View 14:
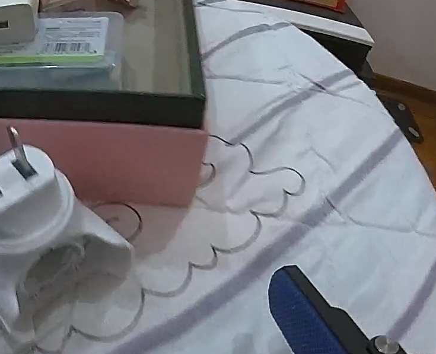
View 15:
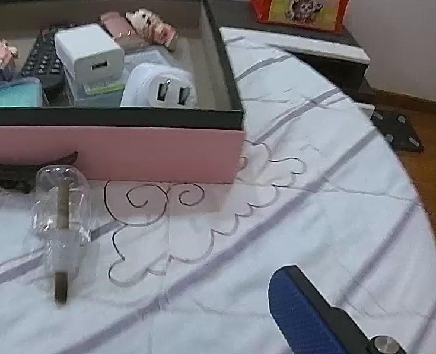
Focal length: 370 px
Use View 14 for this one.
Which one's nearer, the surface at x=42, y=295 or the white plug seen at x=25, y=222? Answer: white plug seen at x=25, y=222
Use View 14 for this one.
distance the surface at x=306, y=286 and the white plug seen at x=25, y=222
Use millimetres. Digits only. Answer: 84
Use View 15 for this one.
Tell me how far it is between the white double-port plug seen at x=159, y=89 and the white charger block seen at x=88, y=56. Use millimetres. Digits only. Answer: 73
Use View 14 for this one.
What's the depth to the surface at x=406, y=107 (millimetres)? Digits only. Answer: 1585
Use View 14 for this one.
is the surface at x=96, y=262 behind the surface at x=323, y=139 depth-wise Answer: No
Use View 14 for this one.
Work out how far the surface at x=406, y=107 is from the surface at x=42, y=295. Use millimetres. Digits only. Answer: 1809
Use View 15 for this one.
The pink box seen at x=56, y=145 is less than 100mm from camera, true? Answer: No
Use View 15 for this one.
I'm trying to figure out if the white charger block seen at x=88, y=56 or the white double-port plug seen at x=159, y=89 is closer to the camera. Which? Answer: white double-port plug
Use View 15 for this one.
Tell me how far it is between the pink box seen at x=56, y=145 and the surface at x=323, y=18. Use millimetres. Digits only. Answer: 1241
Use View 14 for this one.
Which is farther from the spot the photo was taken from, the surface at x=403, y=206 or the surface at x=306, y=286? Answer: surface at x=403, y=206
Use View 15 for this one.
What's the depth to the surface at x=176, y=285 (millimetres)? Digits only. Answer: 196
